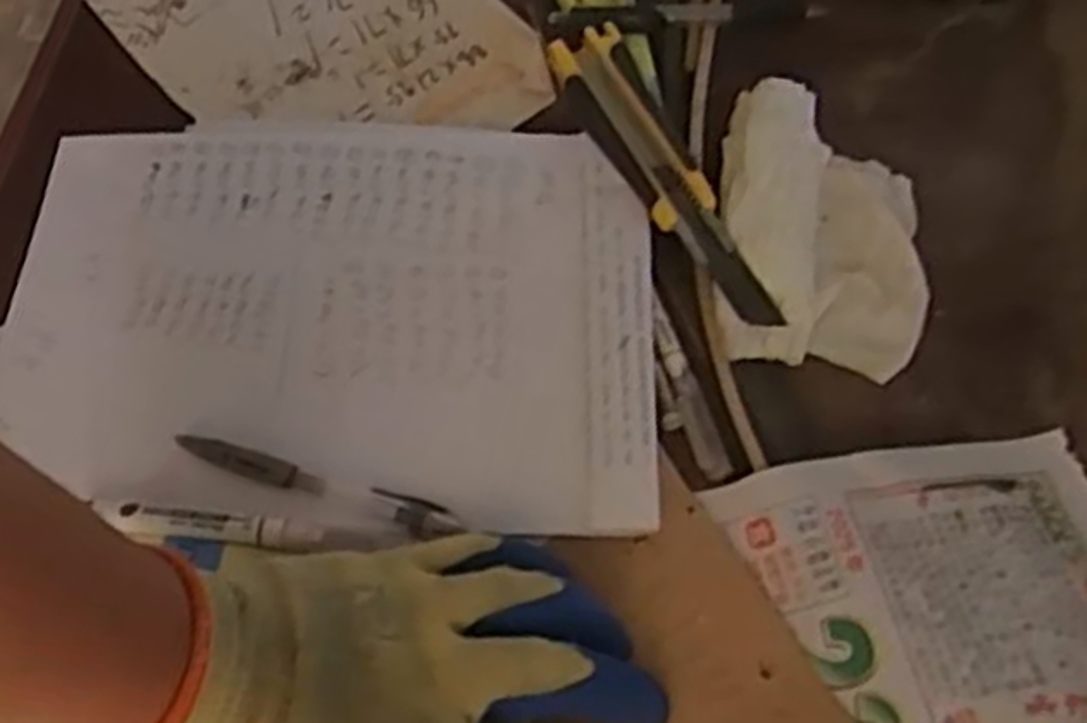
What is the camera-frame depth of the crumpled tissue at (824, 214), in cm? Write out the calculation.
Edge pixels: (790, 80), (790, 367)
Real size across the line of sight ~ 13.4 cm
Size in pixels = 367 - 80 = 287 px
Focal length ~ 1150 px
Distance = focal length * real size / size in pixels = 1150 * 13.4 / 287 = 53.7 cm
